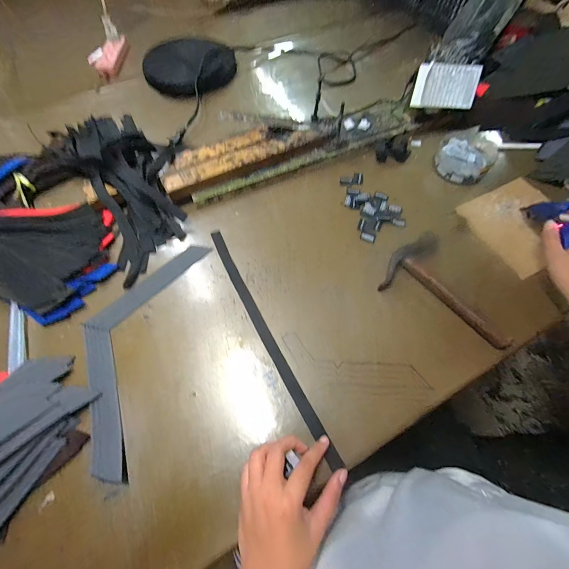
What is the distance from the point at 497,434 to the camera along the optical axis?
0.71 meters

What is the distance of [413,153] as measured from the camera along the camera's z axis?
0.55 m

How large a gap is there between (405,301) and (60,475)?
18.61 inches

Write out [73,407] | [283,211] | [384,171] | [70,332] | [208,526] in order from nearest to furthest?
[208,526]
[73,407]
[70,332]
[283,211]
[384,171]

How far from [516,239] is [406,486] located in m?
0.41

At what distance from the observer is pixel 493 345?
1.246ft

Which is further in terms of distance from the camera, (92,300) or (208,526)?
(92,300)

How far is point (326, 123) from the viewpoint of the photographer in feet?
1.77

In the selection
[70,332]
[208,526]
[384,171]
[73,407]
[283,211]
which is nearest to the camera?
[208,526]

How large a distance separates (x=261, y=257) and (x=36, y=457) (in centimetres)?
35.5

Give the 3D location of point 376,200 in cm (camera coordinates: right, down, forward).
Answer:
(16.0, -14.6, 49.7)

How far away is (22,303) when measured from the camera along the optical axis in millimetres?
378

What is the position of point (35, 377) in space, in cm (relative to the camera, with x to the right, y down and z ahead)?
(-29.5, 11.0, 33.6)

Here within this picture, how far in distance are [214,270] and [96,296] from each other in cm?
16.9

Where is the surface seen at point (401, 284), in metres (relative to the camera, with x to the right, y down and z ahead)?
(0.174, 0.000, 0.424)

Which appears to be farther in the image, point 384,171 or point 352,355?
point 384,171

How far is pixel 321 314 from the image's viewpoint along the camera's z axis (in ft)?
1.34

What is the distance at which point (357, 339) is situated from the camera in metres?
0.39

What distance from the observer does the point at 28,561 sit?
10.95 inches

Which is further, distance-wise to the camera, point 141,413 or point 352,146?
point 352,146

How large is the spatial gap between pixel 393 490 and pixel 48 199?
69.9 centimetres

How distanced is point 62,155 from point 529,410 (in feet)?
3.45

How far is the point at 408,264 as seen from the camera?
42.7cm
